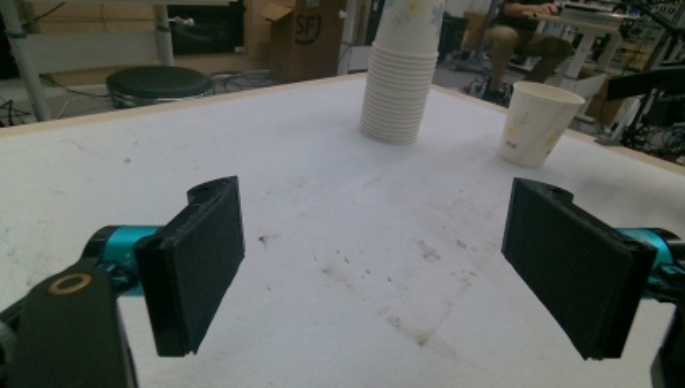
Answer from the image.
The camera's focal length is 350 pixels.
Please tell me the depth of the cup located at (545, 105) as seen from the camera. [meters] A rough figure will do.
0.36
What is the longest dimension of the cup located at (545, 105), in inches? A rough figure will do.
4
